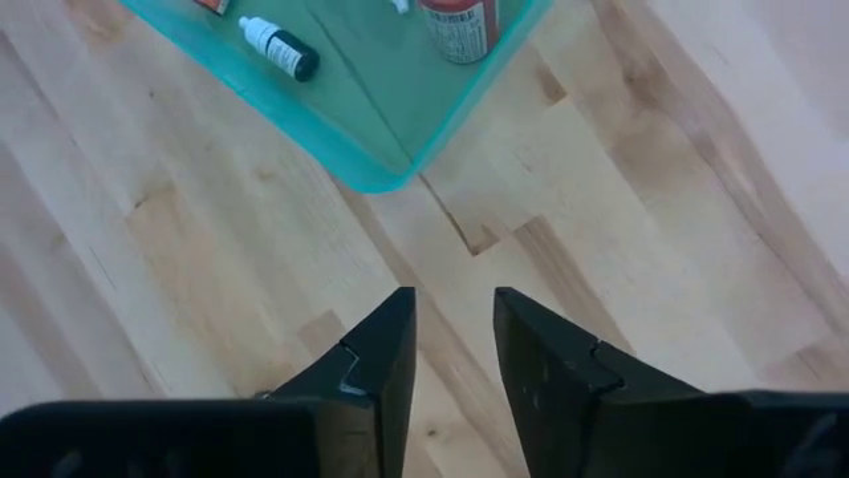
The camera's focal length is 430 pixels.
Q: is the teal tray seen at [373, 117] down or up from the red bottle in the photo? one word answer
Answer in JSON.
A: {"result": "down"}
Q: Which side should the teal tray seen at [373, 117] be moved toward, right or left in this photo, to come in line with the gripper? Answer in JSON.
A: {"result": "right"}
